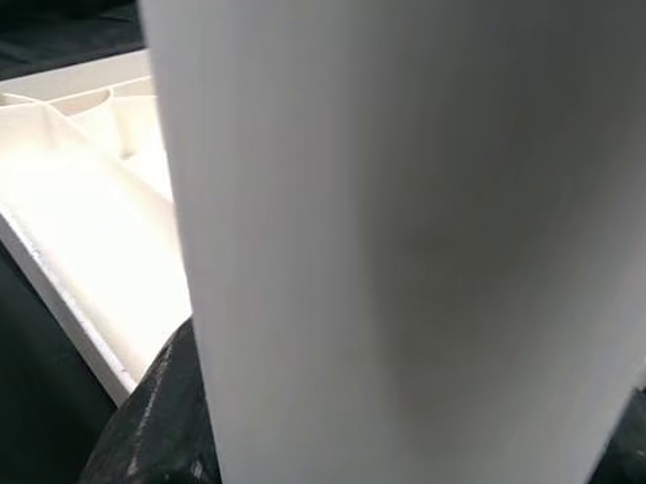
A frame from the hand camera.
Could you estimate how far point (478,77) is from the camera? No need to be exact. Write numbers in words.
four centimetres

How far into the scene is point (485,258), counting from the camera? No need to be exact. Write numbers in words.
five centimetres

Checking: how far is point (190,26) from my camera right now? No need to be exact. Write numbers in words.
five centimetres

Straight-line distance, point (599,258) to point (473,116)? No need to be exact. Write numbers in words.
two centimetres

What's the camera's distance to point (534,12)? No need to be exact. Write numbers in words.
four centimetres

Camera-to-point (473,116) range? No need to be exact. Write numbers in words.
four centimetres

